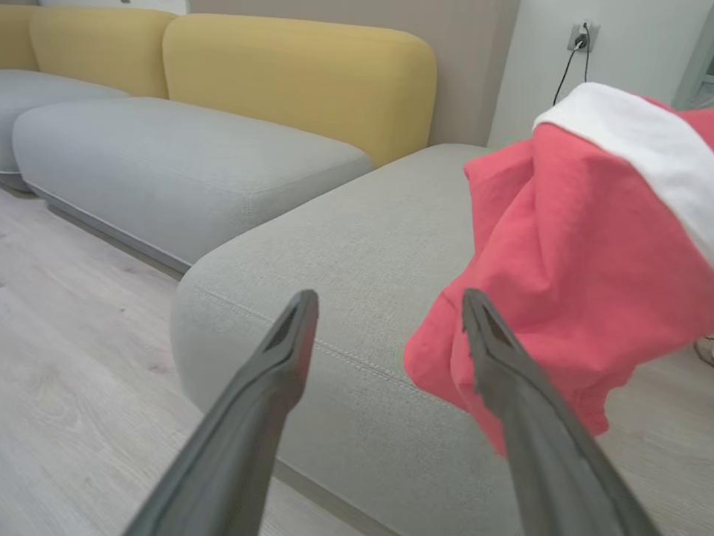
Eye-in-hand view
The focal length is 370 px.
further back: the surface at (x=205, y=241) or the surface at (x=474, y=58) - the surface at (x=474, y=58)
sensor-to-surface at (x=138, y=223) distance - 39.4 inches
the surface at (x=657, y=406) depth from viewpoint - 29.3 inches
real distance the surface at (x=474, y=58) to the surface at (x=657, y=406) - 44.6 inches
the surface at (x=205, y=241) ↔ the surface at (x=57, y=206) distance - 29.8 inches
